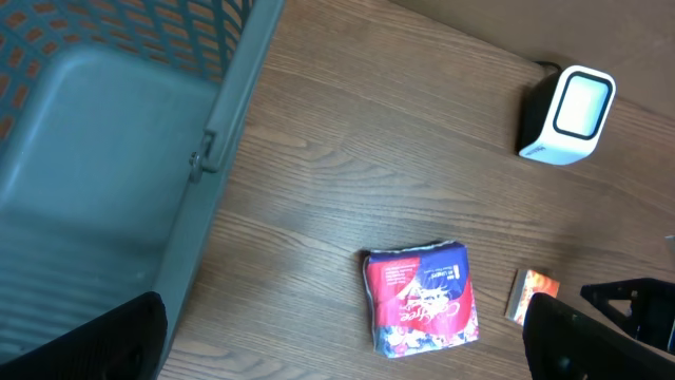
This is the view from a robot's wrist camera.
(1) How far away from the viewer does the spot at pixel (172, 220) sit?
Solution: Roughly 41.5 cm from the viewpoint.
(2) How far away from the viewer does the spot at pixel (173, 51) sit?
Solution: Roughly 38.9 cm from the viewpoint.
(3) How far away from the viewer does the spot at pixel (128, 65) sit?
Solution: Roughly 42.8 cm from the viewpoint.
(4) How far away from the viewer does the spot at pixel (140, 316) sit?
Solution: Roughly 8.1 cm from the viewpoint.
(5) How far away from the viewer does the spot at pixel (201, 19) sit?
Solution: Roughly 31.4 cm from the viewpoint.
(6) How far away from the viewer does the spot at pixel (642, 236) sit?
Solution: Roughly 55.3 cm from the viewpoint.
